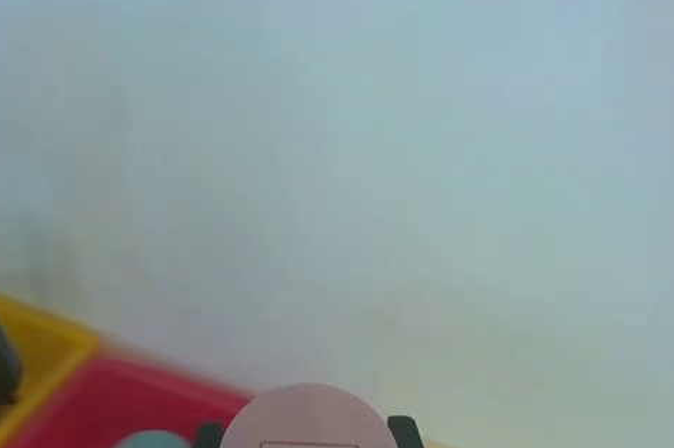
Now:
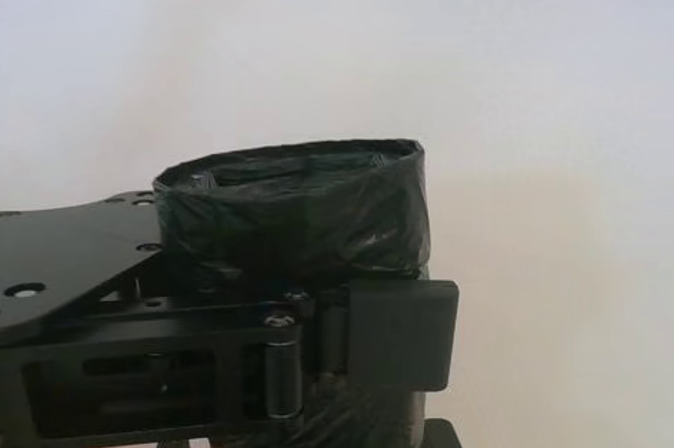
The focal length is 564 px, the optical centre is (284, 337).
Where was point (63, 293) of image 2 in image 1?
moved
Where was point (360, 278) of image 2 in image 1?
moved
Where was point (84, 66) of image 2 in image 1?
out of view
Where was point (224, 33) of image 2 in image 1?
out of view
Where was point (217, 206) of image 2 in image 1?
moved
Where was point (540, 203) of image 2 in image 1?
[592, 97]
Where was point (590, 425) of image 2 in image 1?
[615, 299]
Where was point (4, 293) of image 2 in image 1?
moved
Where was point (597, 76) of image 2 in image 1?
out of view
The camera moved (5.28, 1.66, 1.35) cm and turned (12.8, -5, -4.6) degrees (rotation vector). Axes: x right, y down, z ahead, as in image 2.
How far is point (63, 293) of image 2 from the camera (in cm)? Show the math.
Same point in image 1: it moved, so can't triangulate
Estimated depth ~ 8.5 cm
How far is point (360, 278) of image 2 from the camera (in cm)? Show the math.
Same point in image 1: it moved, so can't triangulate
Estimated depth ~ 9.7 cm
